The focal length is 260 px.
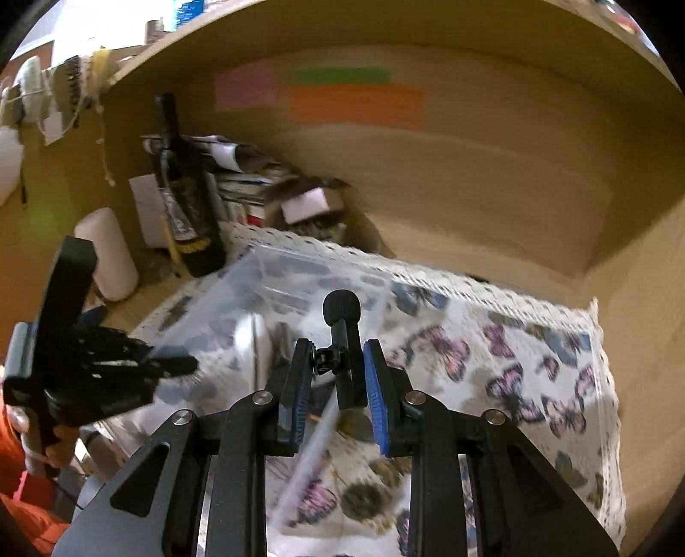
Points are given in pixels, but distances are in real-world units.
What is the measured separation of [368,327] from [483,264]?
233 mm

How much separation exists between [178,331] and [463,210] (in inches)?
16.76

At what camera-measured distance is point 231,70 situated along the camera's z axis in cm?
33.3

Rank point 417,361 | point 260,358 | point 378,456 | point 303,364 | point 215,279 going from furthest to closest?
point 215,279 > point 417,361 > point 260,358 > point 378,456 > point 303,364

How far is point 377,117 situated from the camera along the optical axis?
319 millimetres

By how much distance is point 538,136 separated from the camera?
0.755 ft

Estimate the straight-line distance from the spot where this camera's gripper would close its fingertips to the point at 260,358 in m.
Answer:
0.125

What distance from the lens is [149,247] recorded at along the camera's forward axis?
42.7 cm

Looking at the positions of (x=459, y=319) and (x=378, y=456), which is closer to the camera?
(x=378, y=456)

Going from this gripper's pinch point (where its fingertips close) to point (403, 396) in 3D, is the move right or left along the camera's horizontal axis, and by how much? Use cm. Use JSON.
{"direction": "right", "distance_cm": 2.1}

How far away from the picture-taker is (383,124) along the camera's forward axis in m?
0.323

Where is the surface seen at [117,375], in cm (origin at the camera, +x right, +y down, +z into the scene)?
(-15.0, 6.3, 12.7)

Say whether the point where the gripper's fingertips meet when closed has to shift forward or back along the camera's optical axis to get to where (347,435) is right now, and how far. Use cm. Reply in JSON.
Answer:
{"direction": "forward", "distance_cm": 7.4}

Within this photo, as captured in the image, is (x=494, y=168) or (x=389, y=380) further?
(x=494, y=168)

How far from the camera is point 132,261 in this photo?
0.359 m

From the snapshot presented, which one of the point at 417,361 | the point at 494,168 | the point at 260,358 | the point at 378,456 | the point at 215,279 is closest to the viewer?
the point at 378,456

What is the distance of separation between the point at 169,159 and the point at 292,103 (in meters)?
0.209

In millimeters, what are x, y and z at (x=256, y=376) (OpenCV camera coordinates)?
(-69, 80, 213)

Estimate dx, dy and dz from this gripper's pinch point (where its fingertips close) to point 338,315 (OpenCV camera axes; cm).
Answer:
(0.0, -1.9, 1.4)

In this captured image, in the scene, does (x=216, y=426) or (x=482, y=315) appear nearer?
(x=216, y=426)

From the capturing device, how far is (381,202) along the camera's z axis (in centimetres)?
39.9

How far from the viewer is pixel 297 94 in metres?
0.336

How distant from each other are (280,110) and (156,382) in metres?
0.419

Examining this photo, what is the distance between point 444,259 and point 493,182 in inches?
5.92

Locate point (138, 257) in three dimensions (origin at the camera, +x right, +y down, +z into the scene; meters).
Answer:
(-0.378, -0.052, 0.402)

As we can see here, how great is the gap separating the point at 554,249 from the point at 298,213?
0.404m

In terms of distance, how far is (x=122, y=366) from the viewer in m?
0.139
